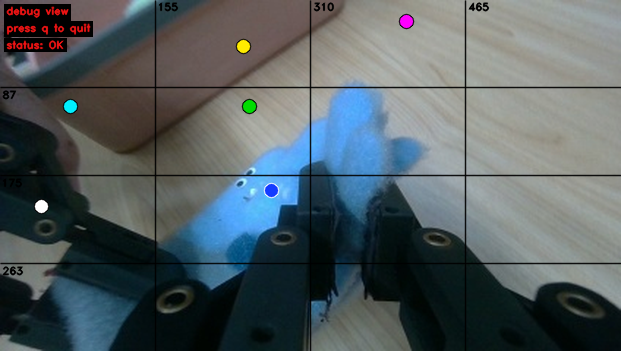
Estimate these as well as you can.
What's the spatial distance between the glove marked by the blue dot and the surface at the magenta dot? Close to 21.3 centimetres.
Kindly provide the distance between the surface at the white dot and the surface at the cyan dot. approx 14.1 centimetres
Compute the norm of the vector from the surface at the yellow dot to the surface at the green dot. roughly 4.6 centimetres
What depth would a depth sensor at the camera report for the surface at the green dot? 25.2 centimetres.
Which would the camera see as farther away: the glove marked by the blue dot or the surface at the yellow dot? The more distant is the surface at the yellow dot.
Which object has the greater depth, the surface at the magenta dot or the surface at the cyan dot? The surface at the magenta dot is further.
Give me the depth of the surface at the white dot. I'd estimate 9.3 centimetres.
